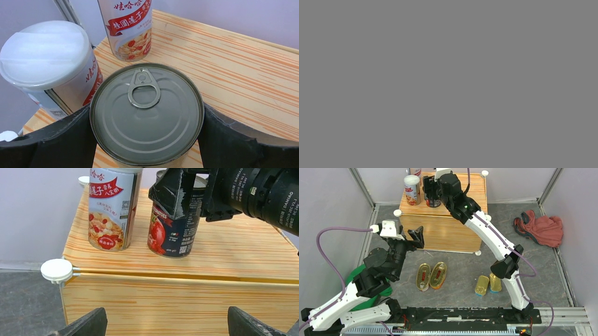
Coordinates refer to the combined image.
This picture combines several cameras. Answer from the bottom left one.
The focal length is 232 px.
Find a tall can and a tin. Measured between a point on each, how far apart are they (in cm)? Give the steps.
Tall can: at (114, 199), depth ≈ 28.8 cm
Tin: at (174, 223), depth ≈ 31.6 cm
Offset across the image ≈ 7.9 cm
Depth offset = 31.6 - 28.8 = 2.8 cm
Distance = √(offset across the image² + depth offset²) = √(7.9² + 2.8²) = 8.4 cm
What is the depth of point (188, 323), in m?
0.391
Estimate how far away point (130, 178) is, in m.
0.280
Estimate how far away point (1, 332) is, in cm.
55.4
